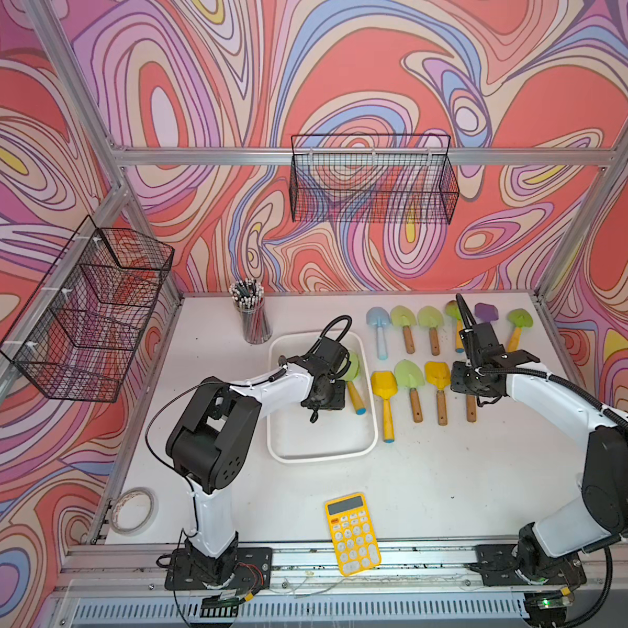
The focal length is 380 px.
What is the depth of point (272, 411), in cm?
60.3
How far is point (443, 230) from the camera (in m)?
1.10
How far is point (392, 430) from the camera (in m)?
0.92
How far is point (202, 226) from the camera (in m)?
1.07
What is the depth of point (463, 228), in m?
1.10
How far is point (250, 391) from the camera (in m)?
0.55
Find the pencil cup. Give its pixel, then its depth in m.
(247, 295), 0.975 m
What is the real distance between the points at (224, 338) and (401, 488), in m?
0.63
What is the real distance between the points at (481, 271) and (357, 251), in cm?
40.5
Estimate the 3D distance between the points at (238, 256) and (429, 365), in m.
0.65
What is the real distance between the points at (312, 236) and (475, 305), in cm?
54.5
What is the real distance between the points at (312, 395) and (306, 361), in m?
0.07
